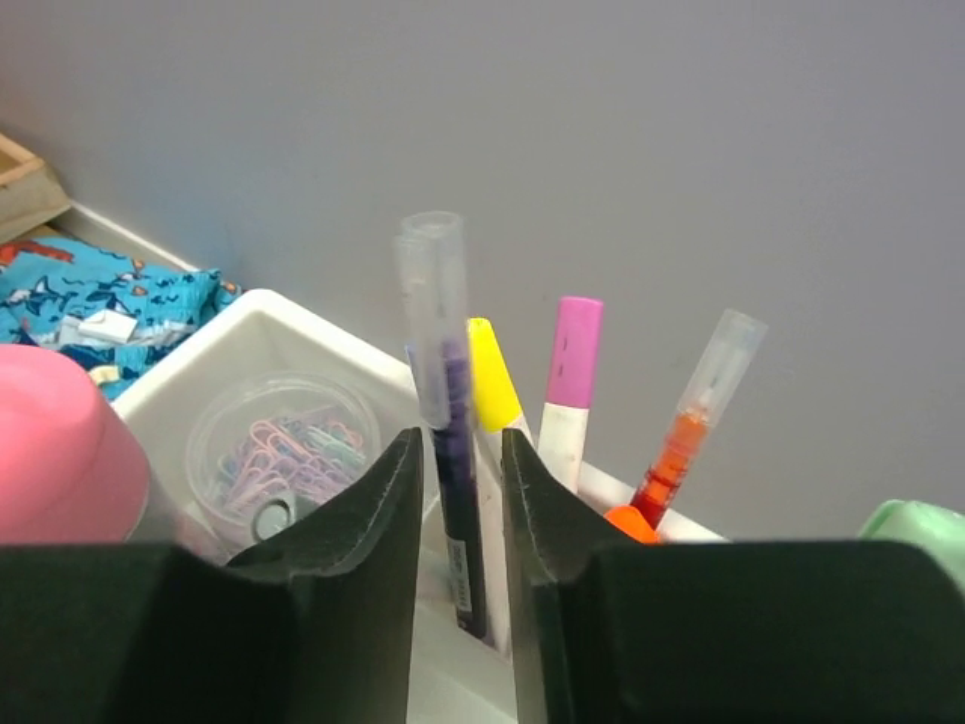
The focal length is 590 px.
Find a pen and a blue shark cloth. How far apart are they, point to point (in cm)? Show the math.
Pen: pixel (581, 315), depth ≈ 15.8 cm
Blue shark cloth: pixel (58, 279), depth ≈ 53.5 cm
Difference in the image plane ≈ 42.2 cm
Depth difference = 53.5 - 15.8 = 37.7 cm
Total distance = √(difference in the image plane² + depth difference²) = √(42.2² + 37.7²) = 56.6 cm
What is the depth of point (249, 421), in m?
0.198
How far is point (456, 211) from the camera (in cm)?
35.7
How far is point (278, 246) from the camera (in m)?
0.480
